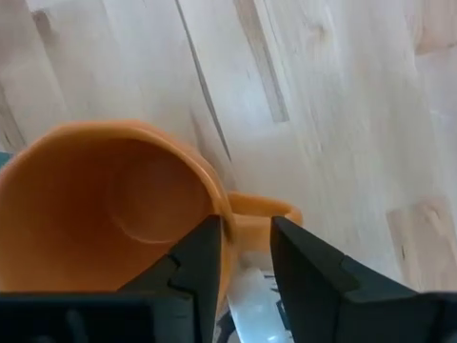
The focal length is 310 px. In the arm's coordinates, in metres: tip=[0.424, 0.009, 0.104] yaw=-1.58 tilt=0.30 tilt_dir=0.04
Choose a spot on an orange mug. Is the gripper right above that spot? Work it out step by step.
Orange mug: at (102, 214)
Going straight down, the gripper lands at: (245, 222)
Error right in the picture ≈ -0.081 m
Error up in the picture ≈ -0.008 m, after correcting for the viewing angle (in raw pixels, the point is above the landing spot)
Picture right, in the arm's axes = (cos(yaw), sin(yaw)) = (cos(-1.58), sin(-1.58)) = (-0.009, -1.000)
Picture up, in the arm's axes = (-sin(yaw), cos(yaw)) = (1.000, -0.009)
Move = error right × picture right + error up × picture up = -0.081 × (-0.009, -1.000) + (-0.008) × (1.000, -0.009) = (-0.007, 0.081) m
Goal = tip + move = (0.424, 0.009) + (-0.007, 0.081) = (0.417, 0.090) m
Distance to move = √((-0.007)² + 0.081²) = 0.081 m
Lined up (within 0.02 m)? 0.081 ≥ 0.02, so no
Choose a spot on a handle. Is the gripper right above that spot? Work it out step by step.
Handle: at (268, 206)
Going straight down, the gripper lands at: (245, 222)
Error right in the picture ≈ 0.013 m
Error up in the picture ≈ 0.001 m
Picture right, in the arm's axes = (cos(yaw), sin(yaw)) = (cos(-1.58), sin(-1.58)) = (-0.009, -1.000)
Picture up, in the arm's axes = (-sin(yaw), cos(yaw)) = (1.000, -0.009)
Move = error right × picture right + error up × picture up = 0.013 × (-0.009, -1.000) + 0.001 × (1.000, -0.009) = (0.001, -0.013) m
Goal = tip + move = (0.424, 0.009) + (0.001, -0.013) = (0.425, -0.004) m
Distance to move = √(0.001² + (-0.013)²) = 0.013 m
Lined up (within 0.02 m)? 0.013 < 0.02, so yes
